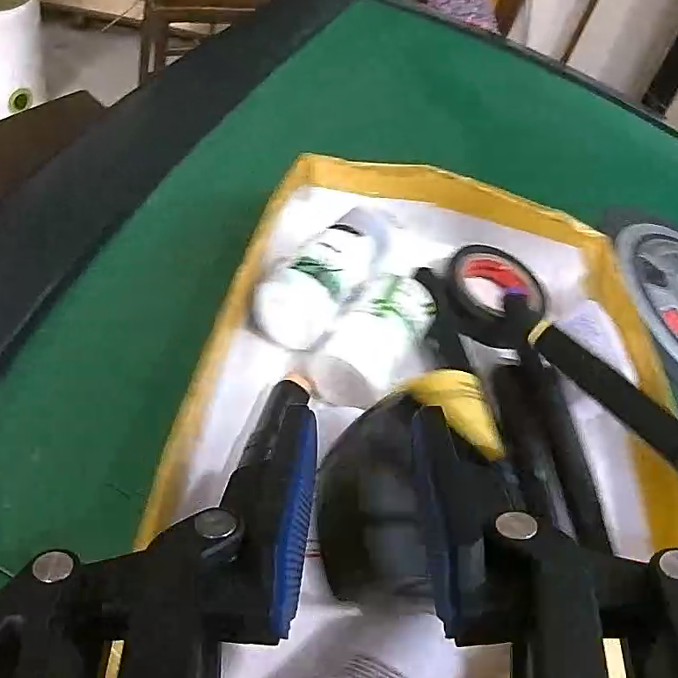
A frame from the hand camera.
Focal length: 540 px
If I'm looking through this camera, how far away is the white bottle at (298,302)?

Looks like 0.215 m.

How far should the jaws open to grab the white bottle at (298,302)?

It's about 0.029 m across.

